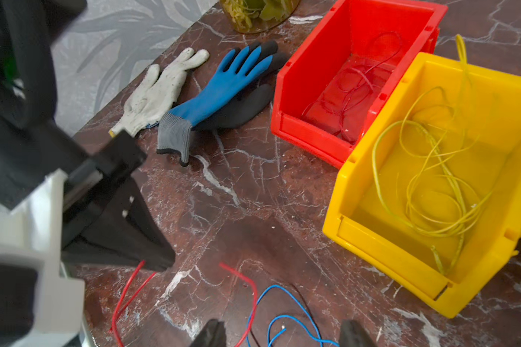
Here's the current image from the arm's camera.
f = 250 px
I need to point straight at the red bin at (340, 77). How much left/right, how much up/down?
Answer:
right: 8.0 cm / up: 5.9 cm
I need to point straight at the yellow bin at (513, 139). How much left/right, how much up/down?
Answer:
right: 21.9 cm / up: 1.9 cm
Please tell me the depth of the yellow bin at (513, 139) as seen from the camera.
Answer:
23.8 cm
